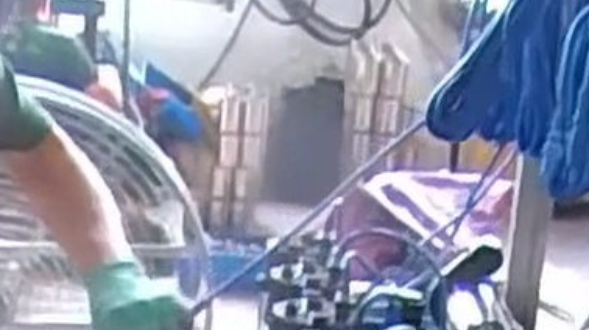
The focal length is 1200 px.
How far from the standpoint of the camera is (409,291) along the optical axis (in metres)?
1.824

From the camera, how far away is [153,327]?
134.0cm

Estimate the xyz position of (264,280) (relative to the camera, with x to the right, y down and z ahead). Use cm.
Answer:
(-3.7, 14.4, 149.1)

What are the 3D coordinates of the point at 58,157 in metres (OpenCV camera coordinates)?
(-0.286, -0.007, 1.516)

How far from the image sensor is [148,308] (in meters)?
1.370

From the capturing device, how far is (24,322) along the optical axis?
244.6 centimetres

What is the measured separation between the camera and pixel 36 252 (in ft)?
8.128

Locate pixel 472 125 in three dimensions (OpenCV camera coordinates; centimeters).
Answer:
(24.2, -5.5, 161.8)

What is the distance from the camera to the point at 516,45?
5.208 feet

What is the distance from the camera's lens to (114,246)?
1.483 meters

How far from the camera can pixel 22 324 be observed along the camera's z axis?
2.448 m

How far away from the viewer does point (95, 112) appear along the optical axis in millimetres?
2364
